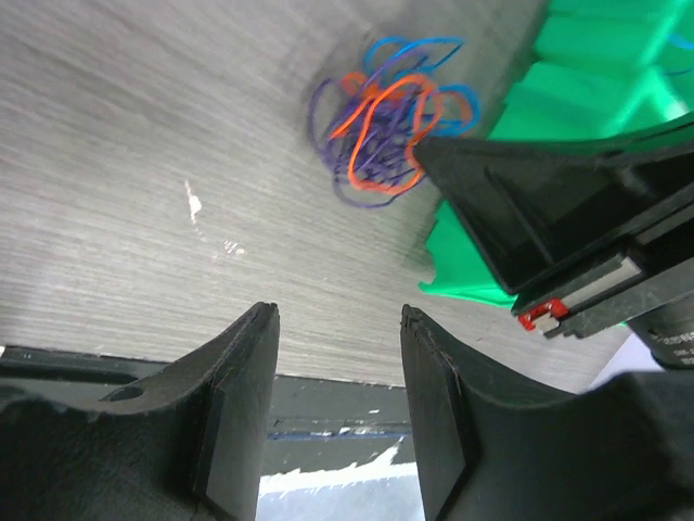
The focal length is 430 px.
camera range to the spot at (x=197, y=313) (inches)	10.0
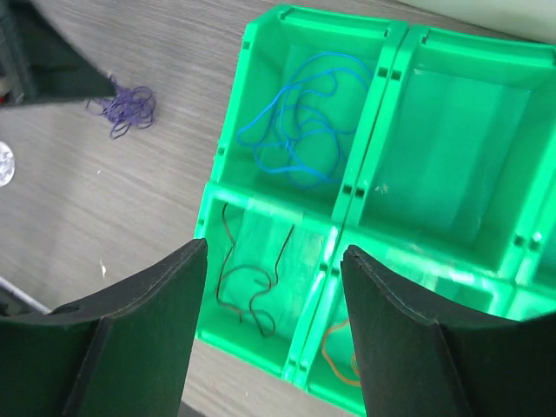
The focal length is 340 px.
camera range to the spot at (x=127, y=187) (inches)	16.5
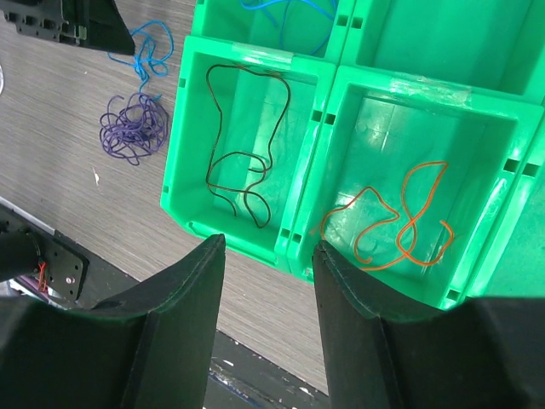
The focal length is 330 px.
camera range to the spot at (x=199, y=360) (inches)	4.0
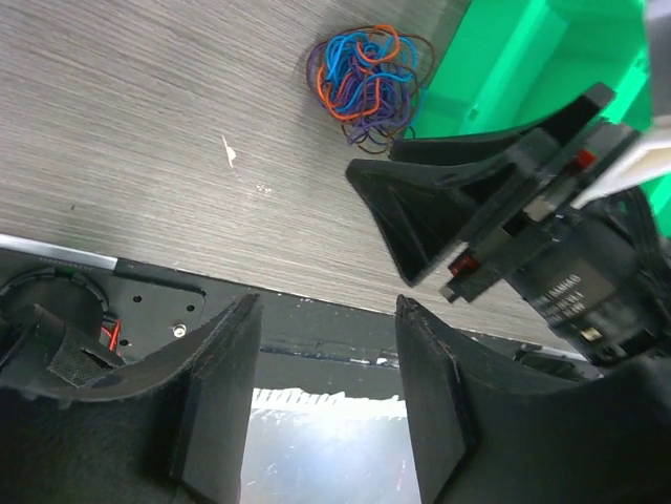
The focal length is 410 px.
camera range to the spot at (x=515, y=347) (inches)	20.8
